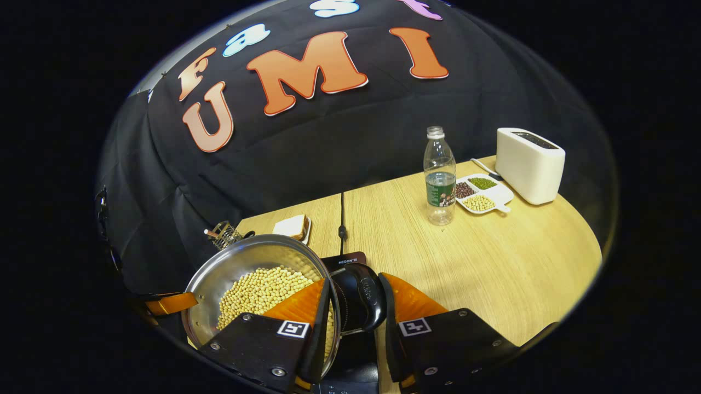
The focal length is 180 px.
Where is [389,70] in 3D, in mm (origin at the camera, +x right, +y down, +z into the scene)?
(124, -475, 399)

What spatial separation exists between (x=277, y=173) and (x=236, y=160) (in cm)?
18.5

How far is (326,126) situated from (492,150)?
2.310ft

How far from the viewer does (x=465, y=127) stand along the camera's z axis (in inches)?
19.94

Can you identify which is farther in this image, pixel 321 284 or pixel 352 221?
pixel 352 221

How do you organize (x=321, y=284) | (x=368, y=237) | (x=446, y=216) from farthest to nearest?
1. (x=368, y=237)
2. (x=446, y=216)
3. (x=321, y=284)

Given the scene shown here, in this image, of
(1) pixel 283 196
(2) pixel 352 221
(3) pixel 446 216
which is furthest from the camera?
(1) pixel 283 196

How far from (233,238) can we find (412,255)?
1.677 feet

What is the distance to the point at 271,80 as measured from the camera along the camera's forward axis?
1.261ft

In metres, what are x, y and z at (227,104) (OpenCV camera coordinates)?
(-0.434, -0.388, 0.402)

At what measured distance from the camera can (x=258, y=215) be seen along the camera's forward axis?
665 mm

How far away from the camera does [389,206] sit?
0.460 metres

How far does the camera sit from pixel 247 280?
0.693 ft

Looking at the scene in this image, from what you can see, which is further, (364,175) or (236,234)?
(364,175)

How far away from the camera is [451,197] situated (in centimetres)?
29.0

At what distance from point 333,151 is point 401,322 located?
57.4cm

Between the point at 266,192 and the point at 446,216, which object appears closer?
the point at 446,216

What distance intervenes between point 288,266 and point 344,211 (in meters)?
0.304

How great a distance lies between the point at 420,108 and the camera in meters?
0.480

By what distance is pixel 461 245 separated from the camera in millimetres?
278

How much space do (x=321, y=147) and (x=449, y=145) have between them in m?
0.474

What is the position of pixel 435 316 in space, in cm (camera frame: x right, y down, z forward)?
(4.5, 6.9, 6.5)

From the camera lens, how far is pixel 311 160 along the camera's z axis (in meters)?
0.585
